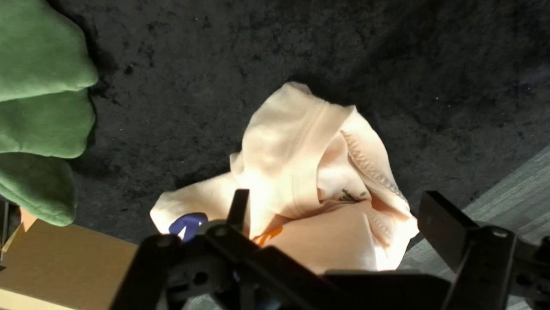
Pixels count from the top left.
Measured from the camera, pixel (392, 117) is 229 millimeters away.
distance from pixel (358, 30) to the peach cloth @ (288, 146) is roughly 83 millimeters
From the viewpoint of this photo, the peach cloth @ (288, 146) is 197 millimeters away.
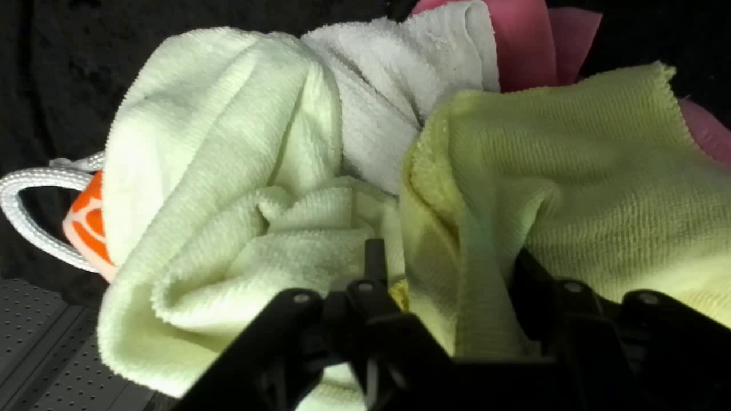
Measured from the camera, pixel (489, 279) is 124 millimeters away.
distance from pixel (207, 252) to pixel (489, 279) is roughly 109 millimeters
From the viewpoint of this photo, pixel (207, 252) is 167 millimeters away.
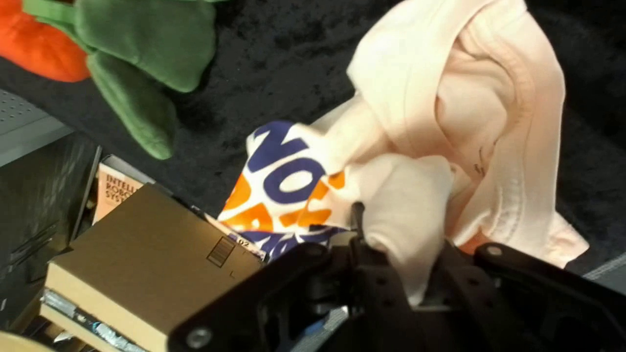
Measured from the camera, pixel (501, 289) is 114 millimeters away.
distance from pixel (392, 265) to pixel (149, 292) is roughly 647 millimeters
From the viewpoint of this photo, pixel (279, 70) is 253 millimeters away.
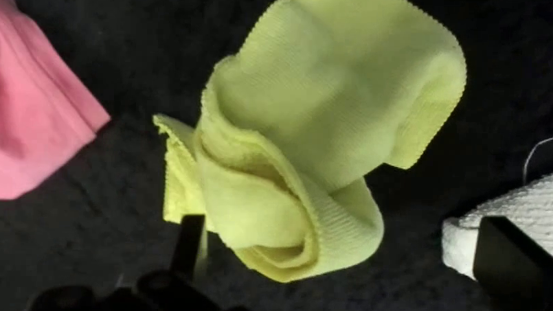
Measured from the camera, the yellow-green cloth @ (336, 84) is 243 millimeters away.
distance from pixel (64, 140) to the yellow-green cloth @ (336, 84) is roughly 135 millimeters
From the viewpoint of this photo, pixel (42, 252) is 317 millimeters away.
